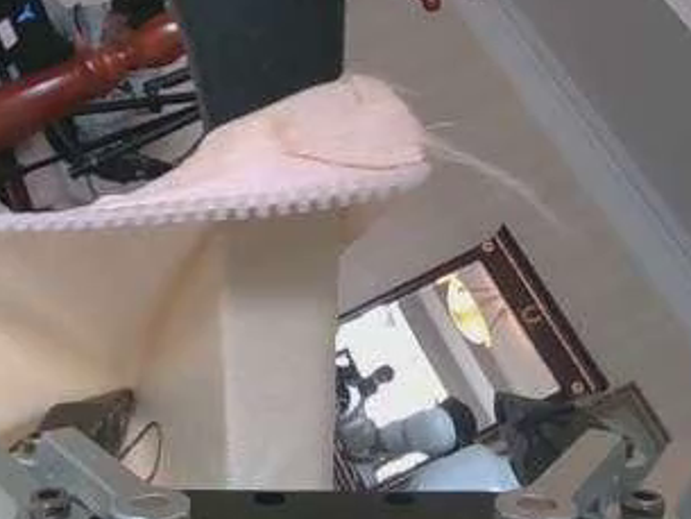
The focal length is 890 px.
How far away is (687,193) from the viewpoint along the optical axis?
11.452 ft

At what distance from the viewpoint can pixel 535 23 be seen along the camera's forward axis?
398.1 cm

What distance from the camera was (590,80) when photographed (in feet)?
12.334

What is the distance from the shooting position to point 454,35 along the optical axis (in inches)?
162.75

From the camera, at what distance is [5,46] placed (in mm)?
2764

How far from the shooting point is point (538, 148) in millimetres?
3892

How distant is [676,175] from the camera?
11.524 feet

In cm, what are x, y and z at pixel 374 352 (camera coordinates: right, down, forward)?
(10.9, 36.2, 356.0)

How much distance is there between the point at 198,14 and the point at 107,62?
50.88 inches

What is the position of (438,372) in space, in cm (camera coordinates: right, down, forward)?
(35.4, 43.7, 354.1)

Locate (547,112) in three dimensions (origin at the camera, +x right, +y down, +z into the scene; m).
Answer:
(0.877, -0.652, 3.951)

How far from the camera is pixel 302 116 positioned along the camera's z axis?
0.598 ft

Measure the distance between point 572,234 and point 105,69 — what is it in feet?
8.851

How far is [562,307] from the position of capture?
11.911ft

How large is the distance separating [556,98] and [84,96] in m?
2.933

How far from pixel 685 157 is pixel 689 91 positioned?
1.094 ft
